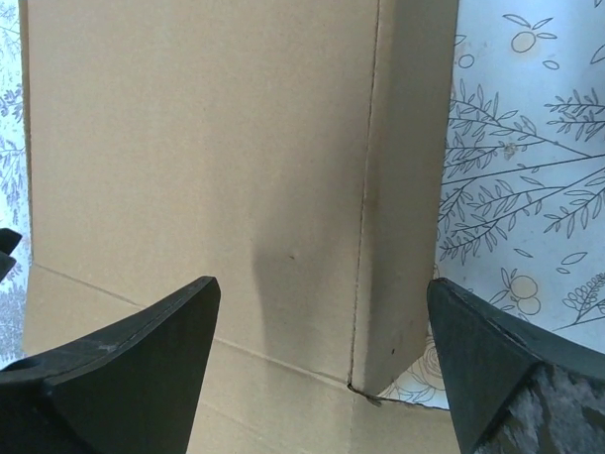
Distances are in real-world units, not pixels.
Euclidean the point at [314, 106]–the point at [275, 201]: 1.5 inches
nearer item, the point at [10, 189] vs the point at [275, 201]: the point at [275, 201]
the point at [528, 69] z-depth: 6.4 inches
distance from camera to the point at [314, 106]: 5.9 inches
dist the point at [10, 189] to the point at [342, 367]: 18.3 inches
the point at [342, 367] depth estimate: 5.8 inches
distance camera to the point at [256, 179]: 6.6 inches
